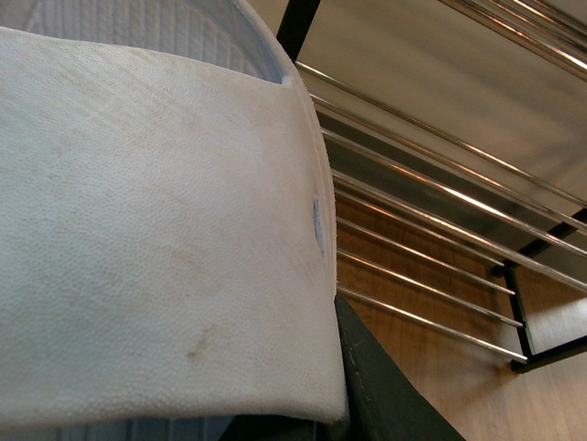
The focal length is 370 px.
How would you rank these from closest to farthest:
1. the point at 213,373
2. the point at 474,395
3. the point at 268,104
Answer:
the point at 213,373, the point at 268,104, the point at 474,395

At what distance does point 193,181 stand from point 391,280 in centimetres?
54.9

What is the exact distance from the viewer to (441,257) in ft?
2.10

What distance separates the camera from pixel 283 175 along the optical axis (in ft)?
0.24

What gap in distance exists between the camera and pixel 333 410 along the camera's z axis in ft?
0.21

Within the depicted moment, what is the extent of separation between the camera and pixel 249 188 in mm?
65

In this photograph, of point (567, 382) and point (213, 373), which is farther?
point (567, 382)

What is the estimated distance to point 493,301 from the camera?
0.63m

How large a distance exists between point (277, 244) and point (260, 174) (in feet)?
0.04

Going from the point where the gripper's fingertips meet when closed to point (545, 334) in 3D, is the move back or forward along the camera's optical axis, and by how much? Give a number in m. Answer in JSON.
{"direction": "forward", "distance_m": 0.519}

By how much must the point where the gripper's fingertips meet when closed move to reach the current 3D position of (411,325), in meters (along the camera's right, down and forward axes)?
(0.168, 0.128, 0.443)

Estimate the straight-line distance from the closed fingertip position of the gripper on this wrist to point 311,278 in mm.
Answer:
31

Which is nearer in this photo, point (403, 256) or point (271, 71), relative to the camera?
point (271, 71)

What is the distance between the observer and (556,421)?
1.781 ft

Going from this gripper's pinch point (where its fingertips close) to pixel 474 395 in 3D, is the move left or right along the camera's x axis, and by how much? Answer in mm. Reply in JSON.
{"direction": "right", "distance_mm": 250}

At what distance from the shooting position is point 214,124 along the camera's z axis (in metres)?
0.07

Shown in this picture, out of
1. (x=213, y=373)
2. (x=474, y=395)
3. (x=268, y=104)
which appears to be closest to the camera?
(x=213, y=373)

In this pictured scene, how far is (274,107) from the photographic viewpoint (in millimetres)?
82

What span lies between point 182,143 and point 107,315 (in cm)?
3.0

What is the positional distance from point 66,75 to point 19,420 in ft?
0.18

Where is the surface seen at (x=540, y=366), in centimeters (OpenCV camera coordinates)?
(37.0, 21.2, 54.2)

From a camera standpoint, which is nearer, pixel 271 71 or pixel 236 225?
pixel 236 225

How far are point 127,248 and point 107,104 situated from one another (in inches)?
1.02

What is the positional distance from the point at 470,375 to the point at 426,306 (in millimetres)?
113

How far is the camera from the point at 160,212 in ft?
0.18

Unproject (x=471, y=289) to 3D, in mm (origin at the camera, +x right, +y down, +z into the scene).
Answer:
(307, 112, 626)

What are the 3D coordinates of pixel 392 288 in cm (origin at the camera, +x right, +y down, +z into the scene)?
(15.2, 9.9, 56.4)
